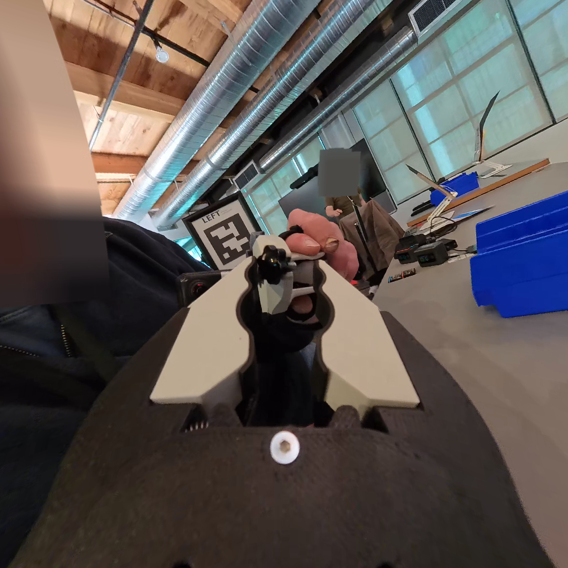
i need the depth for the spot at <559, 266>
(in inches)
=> approximately 10.8 in
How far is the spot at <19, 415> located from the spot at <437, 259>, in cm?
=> approximately 84.5 cm
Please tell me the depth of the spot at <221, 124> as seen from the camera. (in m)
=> approximately 3.937 m
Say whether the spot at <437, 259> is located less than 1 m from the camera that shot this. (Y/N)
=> Y
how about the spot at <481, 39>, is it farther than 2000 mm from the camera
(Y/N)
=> Y
